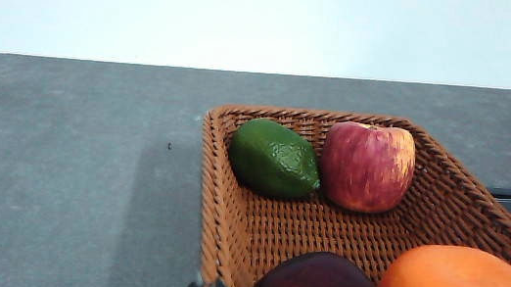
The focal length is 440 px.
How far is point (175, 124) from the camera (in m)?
0.522
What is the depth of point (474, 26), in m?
0.679
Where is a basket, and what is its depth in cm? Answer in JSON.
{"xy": [253, 231], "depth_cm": 33.6}
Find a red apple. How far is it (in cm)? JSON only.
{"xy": [368, 161], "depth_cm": 32.9}
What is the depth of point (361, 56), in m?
0.702
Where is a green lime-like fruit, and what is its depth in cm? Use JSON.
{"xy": [272, 159], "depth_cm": 34.9}
